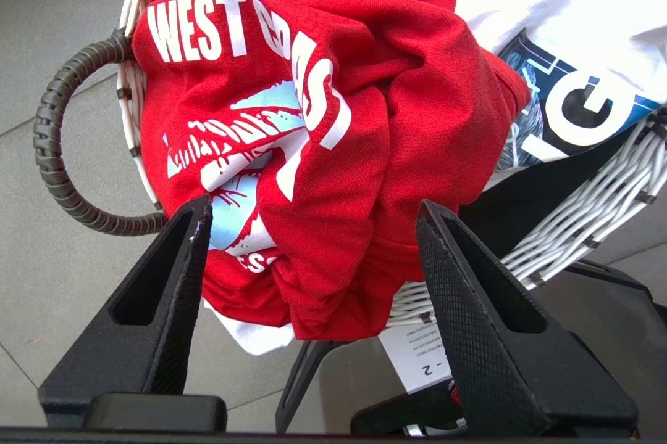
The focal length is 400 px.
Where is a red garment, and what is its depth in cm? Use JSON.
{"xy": [412, 99], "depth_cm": 16.7}
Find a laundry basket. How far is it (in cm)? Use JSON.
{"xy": [612, 196], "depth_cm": 28.4}
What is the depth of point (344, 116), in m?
0.148
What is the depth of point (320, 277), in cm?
20.0
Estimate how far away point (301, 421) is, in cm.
45.9
